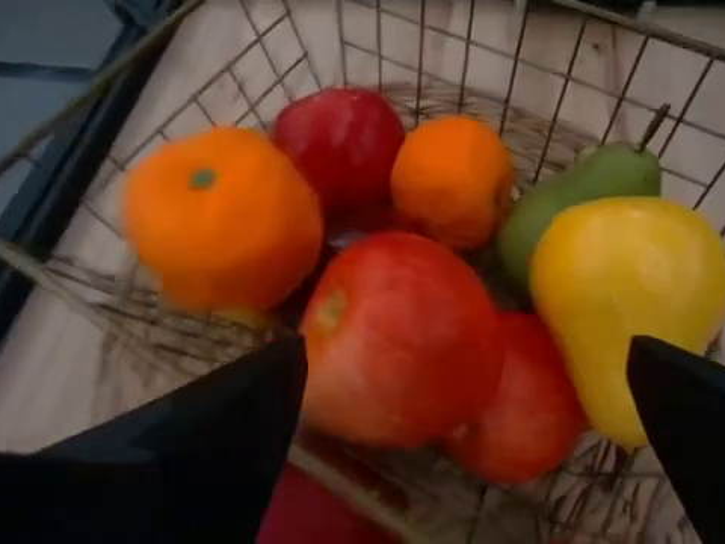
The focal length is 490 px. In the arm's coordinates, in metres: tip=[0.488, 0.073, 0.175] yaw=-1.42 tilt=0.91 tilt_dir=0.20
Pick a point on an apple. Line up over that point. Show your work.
Apple: pixel (397, 340)
Going straight down, the gripper lands at: (474, 468)
Error right in the picture ≈ -0.023 m
Error up in the picture ≈ 0.023 m
Picture right, in the arm's axes = (cos(yaw), sin(yaw)) = (cos(-1.42), sin(-1.42)) = (0.150, -0.989)
Picture up, in the arm's axes = (-sin(yaw), cos(yaw)) = (0.989, 0.150)
Move = error right × picture right + error up × picture up = -0.023 × (0.150, -0.989) + 0.023 × (0.989, 0.150) = (0.019, 0.026) m
Target = tip + move = (0.488, 0.073) + (0.019, 0.026) = (0.507, 0.099) m
Length of the move = √(0.019² + 0.026²) = 0.032 m
Lined up before moving (within 0.02 m)? 0.032 ≥ 0.02, so no
